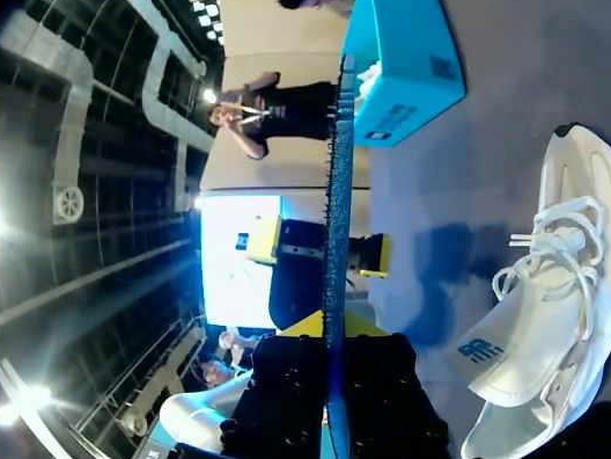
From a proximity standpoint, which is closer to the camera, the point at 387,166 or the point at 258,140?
the point at 387,166

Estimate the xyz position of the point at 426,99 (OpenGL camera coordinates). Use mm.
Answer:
(186, 206, -309)

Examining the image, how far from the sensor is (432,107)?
33.3cm

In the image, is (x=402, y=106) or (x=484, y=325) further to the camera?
(x=402, y=106)

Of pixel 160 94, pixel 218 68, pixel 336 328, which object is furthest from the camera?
pixel 218 68

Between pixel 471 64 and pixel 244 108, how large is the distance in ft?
5.602

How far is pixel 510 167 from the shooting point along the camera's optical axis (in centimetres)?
20.4

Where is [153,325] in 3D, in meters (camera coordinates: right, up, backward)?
(-3.236, -1.984, -4.097)

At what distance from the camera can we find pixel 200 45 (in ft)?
13.629

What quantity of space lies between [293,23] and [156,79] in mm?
3410

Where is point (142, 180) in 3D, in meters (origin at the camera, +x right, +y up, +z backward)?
(-3.135, 0.887, -3.835)

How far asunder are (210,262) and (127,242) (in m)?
3.037

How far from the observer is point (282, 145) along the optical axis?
75.15 inches

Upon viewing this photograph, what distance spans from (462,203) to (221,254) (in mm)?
1787

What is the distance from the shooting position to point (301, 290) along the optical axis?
8.66 inches

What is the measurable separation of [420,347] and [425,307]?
9.7 cm

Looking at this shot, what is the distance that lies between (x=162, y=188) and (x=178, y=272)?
6.392ft

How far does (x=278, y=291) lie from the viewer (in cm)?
22.3

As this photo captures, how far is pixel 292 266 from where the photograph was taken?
221 millimetres

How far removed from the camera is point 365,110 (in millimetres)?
388

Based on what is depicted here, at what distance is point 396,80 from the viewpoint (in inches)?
10.73

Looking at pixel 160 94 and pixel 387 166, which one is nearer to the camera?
pixel 387 166

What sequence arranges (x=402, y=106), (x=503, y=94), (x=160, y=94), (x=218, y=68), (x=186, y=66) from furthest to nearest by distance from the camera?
(x=218, y=68) > (x=186, y=66) > (x=160, y=94) > (x=402, y=106) > (x=503, y=94)
